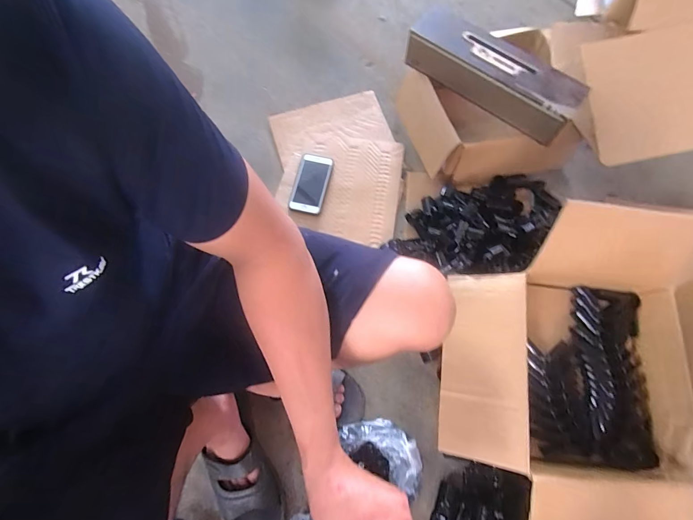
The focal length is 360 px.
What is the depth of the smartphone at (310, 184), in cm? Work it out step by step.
Opposite edges: (319, 156), (303, 213)
Real span across the view ≈ 14.6 cm
Span in pixels = √((319 - 303)² + (213 - 156)²) = 59 px
Distance from the camera = focal length × real span / span in pixels = 360 × 14.6 / 59 = 89.1 cm
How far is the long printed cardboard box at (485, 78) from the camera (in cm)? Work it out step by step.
Opposite edges: (411, 27), (570, 119)
Real span across the view ≈ 39.4 cm
Span in pixels = √((570 - 411)² + (119 - 27)²) = 184 px
Distance from the camera = focal length × real span / span in pixels = 360 × 39.4 / 184 = 77.1 cm
